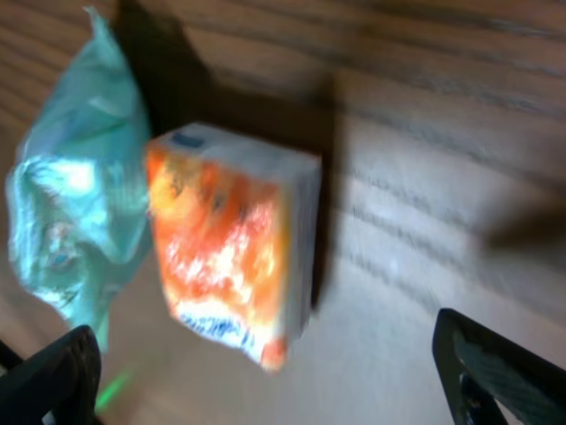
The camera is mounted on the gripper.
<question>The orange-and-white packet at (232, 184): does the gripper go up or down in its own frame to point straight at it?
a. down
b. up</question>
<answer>b.</answer>
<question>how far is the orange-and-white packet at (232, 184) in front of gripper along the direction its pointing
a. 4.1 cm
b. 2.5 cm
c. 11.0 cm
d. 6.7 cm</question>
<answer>b.</answer>
